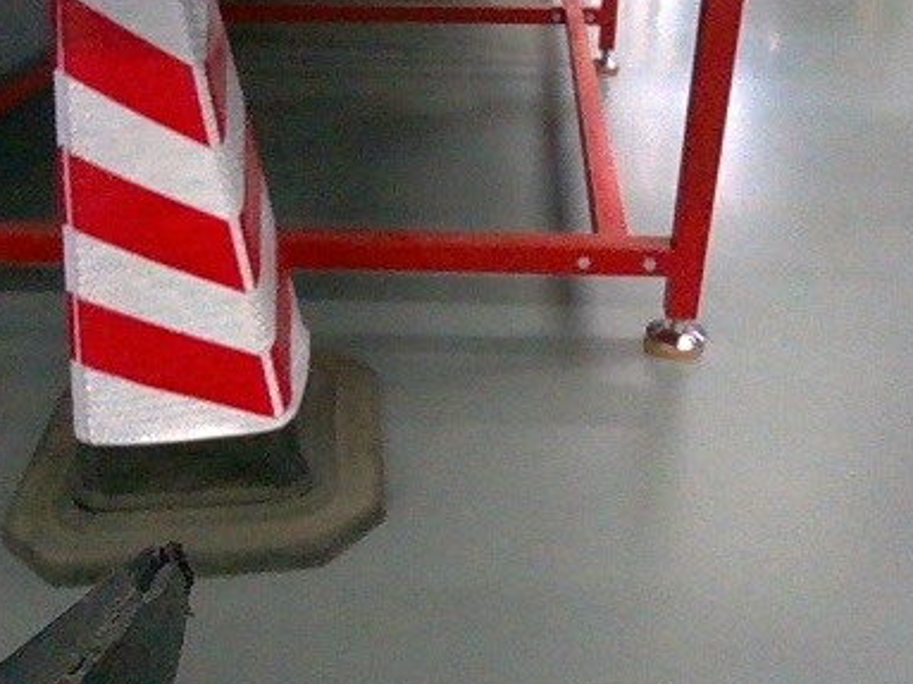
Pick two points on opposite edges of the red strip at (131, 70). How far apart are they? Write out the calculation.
Real span ~ 5.2 cm
Opposite edges: (115, 99), (147, 43)
Span in the image = sqrt((147 - 115)**2 + (99 - 43)**2) = 64 px
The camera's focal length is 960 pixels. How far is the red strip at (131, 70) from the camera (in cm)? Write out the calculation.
Depth = focal length * real span / span in the image = 960 * 5.2 / 64 = 78.0 cm
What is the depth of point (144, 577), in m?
0.09
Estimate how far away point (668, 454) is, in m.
1.05
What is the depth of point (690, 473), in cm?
102.5
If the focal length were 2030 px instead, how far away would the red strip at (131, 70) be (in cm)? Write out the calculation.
Depth = focal length * real span / span in the image = 2030 * 5.2 / 64 = 164.9 cm
